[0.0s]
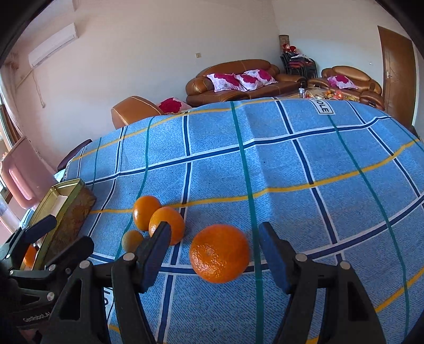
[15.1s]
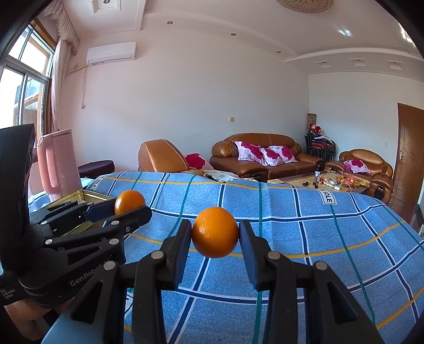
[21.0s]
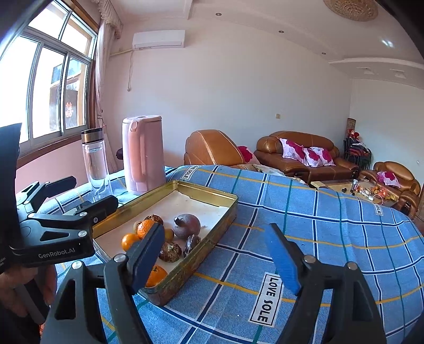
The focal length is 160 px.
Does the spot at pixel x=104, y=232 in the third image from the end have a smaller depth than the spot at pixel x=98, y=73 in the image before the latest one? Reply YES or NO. YES.
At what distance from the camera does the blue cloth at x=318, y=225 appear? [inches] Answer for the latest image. 13.0 inches.
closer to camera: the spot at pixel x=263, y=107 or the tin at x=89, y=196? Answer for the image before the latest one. The tin at x=89, y=196.
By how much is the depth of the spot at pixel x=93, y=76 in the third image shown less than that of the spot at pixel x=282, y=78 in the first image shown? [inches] 42.6 inches.
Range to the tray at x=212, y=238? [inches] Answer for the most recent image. 10.6 inches.
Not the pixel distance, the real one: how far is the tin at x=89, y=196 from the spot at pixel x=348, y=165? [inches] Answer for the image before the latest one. 138.4 inches.
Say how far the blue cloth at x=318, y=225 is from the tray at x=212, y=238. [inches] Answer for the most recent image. 10.5 inches.
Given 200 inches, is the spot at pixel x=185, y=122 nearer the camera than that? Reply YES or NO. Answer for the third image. YES.
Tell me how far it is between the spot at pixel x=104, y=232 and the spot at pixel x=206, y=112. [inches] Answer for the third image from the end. 9.6 inches.
